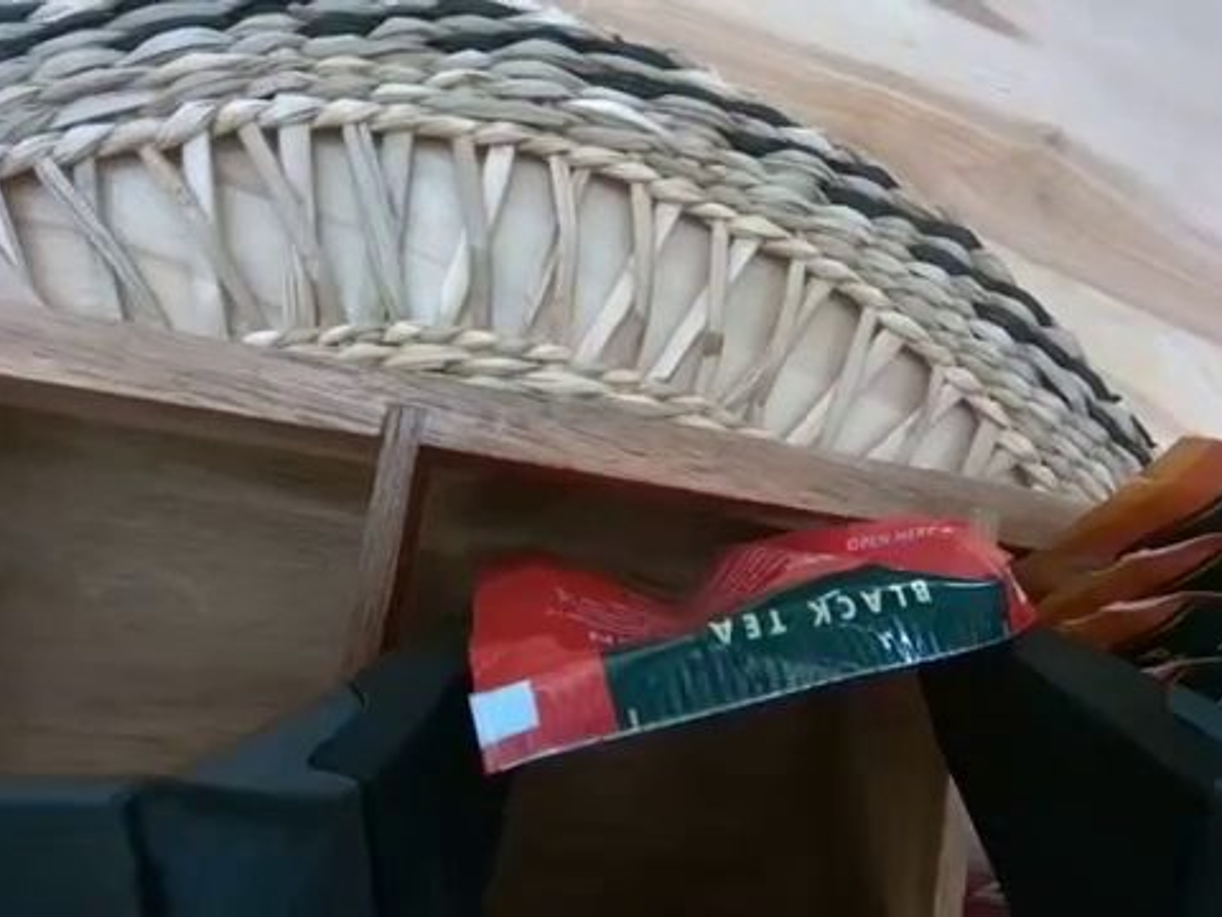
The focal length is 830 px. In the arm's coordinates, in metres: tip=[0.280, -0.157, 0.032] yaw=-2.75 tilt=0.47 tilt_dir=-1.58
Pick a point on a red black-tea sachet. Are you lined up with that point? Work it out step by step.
Red black-tea sachet: at (737, 635)
Where the gripper would land: (727, 603)
Gap right in the picture ≈ -0.010 m
Gap up in the picture ≈ 0.001 m
Picture right, in the arm's axes = (cos(yaw), sin(yaw)) = (cos(-2.75), sin(-2.75)) = (-0.924, -0.382)
Picture up, in the arm's axes = (-sin(yaw), cos(yaw)) = (0.382, -0.924)
Move = gap right × picture right + gap up × picture up = -0.010 × (-0.924, -0.382) + 0.001 × (0.382, -0.924) = (0.010, 0.003) m
Goal = tip + move = (0.280, -0.157) + (0.010, 0.003) = (0.290, -0.154) m
Length of the move = √(0.010² + 0.003²) = 0.010 m
Lined up (within 0.02 m)? 0.010 < 0.02, so yes
